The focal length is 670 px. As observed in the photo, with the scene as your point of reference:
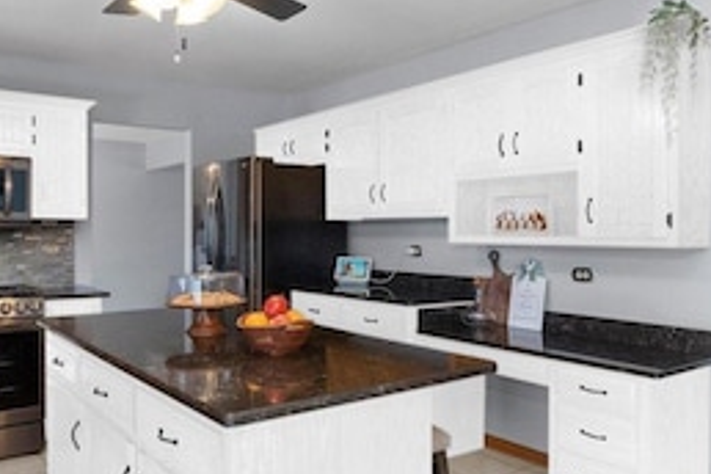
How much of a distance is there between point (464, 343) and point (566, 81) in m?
1.35

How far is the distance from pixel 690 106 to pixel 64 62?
3819 millimetres

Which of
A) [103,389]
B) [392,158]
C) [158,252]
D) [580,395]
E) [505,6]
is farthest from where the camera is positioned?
[158,252]

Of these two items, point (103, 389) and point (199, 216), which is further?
point (199, 216)

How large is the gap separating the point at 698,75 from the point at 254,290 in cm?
287

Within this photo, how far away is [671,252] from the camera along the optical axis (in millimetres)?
3215

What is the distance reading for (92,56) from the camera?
4338mm

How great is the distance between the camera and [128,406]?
2.00m

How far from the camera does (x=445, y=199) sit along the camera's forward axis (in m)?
3.90

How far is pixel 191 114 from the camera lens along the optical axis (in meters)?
5.17

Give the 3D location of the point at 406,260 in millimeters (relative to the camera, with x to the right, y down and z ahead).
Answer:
(343, 166, 4784)

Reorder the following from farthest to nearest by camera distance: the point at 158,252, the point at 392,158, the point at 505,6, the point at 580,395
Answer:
the point at 158,252
the point at 392,158
the point at 505,6
the point at 580,395

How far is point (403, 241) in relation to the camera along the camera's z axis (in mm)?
4798

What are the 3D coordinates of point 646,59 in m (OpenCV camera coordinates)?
(1.23, -0.76, 2.92)

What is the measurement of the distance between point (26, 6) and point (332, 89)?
8.40 ft

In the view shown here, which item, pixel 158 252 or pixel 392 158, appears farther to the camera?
pixel 158 252

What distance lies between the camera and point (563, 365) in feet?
9.66

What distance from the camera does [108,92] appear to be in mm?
4743

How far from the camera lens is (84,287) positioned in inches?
173

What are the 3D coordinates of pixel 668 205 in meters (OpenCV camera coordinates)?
(1.32, -0.14, 2.91)

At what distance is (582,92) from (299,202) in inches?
85.8

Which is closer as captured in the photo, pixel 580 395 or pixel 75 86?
pixel 580 395

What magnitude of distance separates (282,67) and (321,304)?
1707mm
